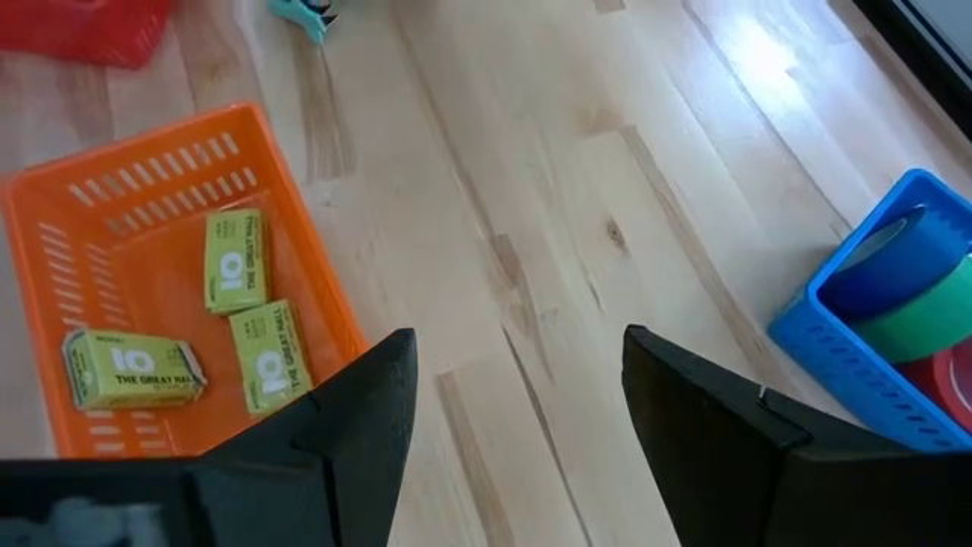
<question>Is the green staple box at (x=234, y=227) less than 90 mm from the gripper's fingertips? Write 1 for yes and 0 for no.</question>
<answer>0</answer>
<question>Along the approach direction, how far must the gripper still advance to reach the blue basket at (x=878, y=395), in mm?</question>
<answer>~104 mm.</answer>
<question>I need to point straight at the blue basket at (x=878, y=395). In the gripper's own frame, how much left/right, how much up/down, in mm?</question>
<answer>180 mm to the right, then 82 mm down.</answer>
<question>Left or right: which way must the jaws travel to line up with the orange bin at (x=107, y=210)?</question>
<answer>Left.</answer>
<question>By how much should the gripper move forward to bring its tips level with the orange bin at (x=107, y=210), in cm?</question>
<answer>~14 cm.</answer>
